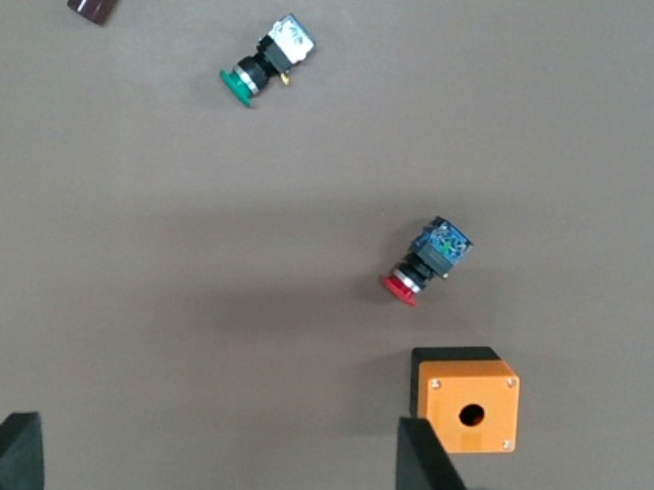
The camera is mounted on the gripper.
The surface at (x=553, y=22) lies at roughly 52.3 centimeters from the camera.
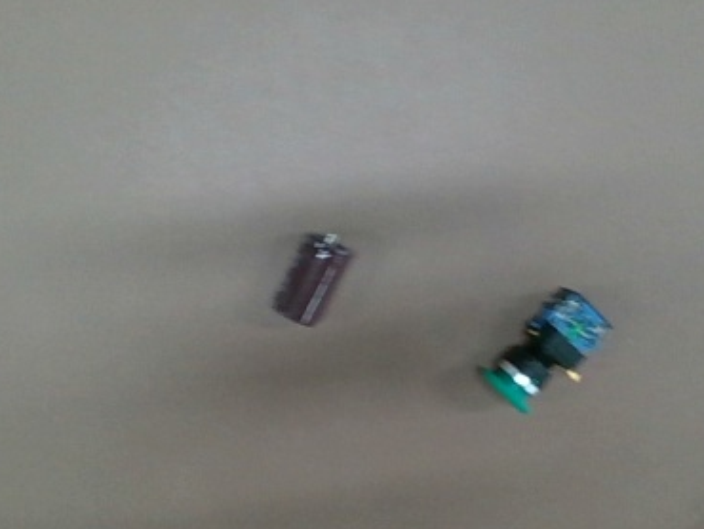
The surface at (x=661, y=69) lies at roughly 45.1 centimeters from the camera.
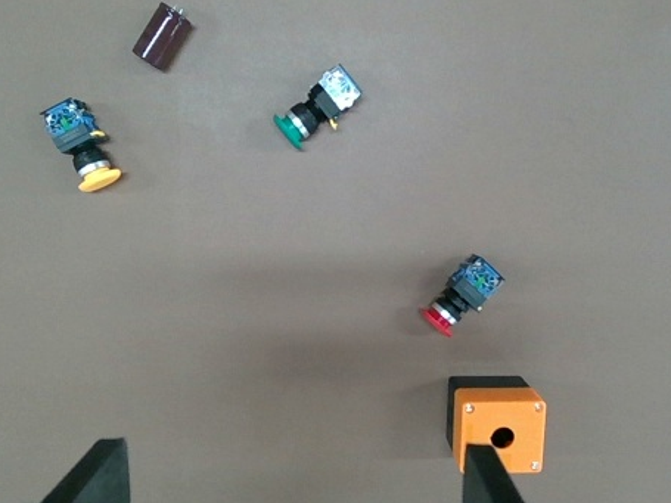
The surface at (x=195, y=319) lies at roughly 56.4 centimeters from the camera.
